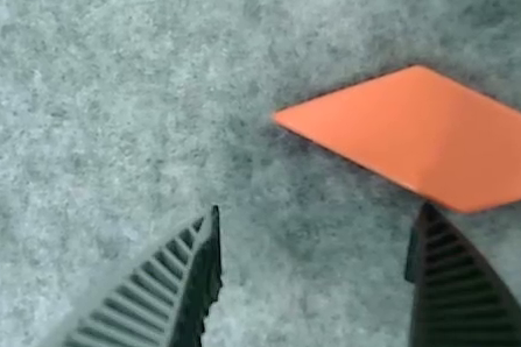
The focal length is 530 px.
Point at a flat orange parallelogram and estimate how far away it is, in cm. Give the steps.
Position in the image: (445, 140)
Edges: (422, 196), (473, 90)
Apparent span = √((473 - 422)² + (196 - 90)²) = 118 px
Actual span ≈ 2.6 cm
Depth = focal length × actual span / apparent span = 530 × 2.6 / 118 = 11.7 cm
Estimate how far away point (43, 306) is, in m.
0.141
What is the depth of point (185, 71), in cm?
12.8
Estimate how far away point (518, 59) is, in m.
0.119
